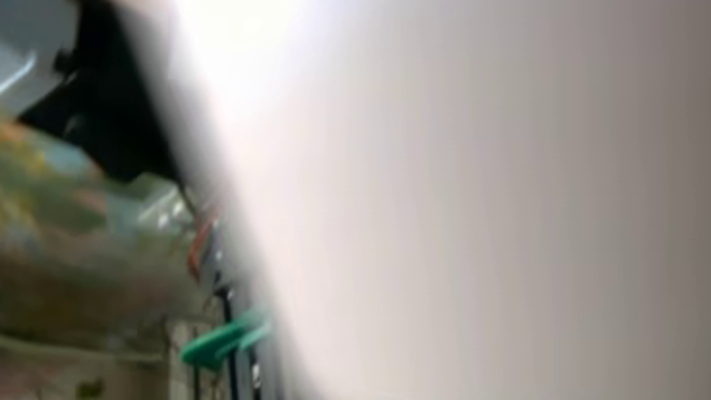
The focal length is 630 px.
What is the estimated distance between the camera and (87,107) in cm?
37.9

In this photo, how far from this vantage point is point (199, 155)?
44.3 cm

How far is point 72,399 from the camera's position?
5.811 feet

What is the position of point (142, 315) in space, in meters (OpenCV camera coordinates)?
(-0.607, 0.334, 1.836)

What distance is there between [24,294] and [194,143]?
57.24 inches

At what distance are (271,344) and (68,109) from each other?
0.589 feet

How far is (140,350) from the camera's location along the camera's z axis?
1.816 meters

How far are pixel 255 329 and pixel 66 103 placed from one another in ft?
0.563

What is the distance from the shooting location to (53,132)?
0.373 meters

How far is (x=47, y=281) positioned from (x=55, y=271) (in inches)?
2.09

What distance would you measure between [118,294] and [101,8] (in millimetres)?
1478

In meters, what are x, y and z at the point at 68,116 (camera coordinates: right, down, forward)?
(-0.161, -0.046, 0.371)

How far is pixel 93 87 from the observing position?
0.381m

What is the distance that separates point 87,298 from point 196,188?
1.451m

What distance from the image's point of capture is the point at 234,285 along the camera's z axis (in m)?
0.430

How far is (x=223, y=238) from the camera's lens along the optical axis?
0.435 m

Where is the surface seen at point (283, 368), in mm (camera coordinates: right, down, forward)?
(-44, 104, 386)

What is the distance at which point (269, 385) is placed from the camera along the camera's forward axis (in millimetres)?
389
